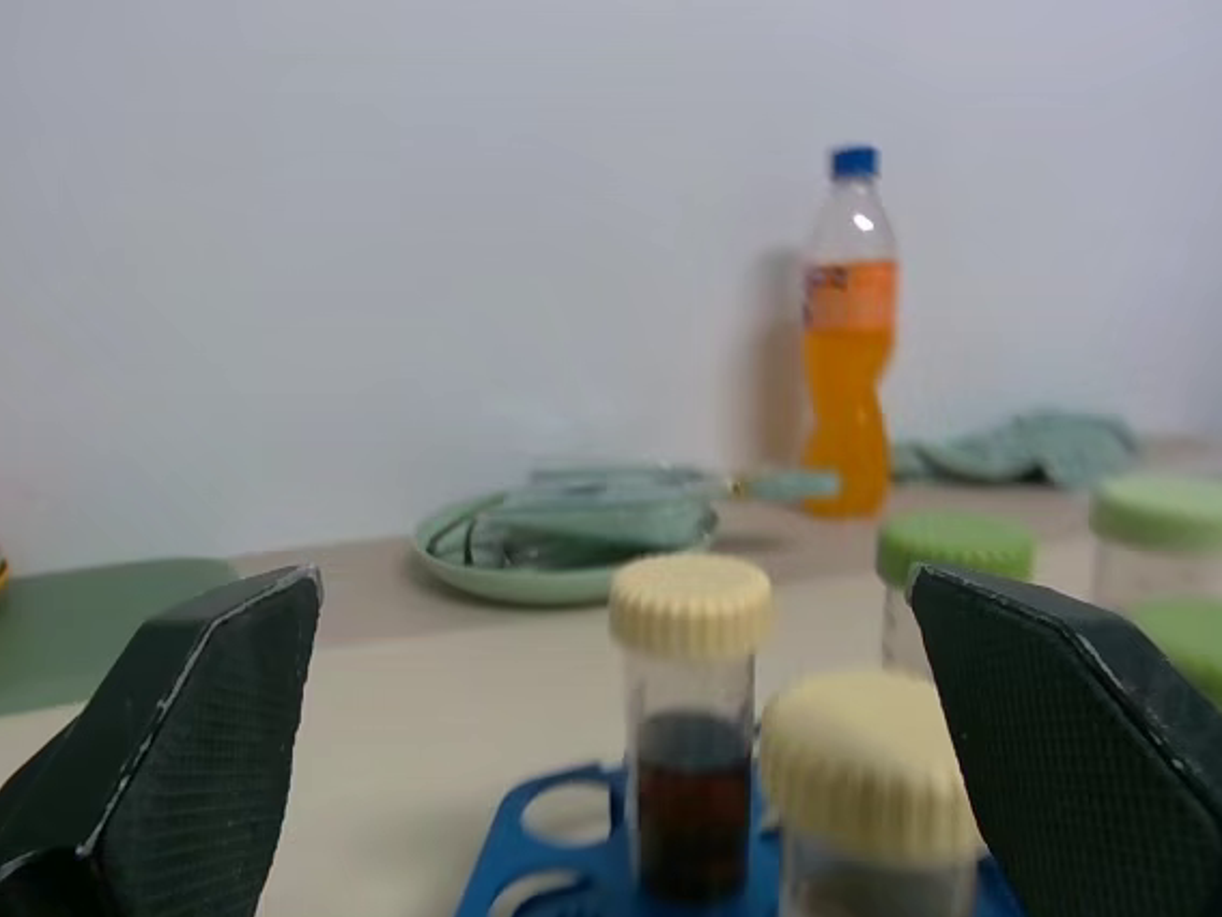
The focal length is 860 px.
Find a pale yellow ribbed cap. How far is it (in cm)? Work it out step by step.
Location: (689, 603)
Edges: (609, 607), (771, 607)
Size in pixels = 771 − 609 = 162 px
Real size ≈ 3.2 cm
Distance = focal length × real size / size in pixels = 860 × 3.2 / 162 = 17.0 cm
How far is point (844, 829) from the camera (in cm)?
12.3
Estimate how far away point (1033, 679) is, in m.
0.076
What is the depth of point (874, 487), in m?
0.594
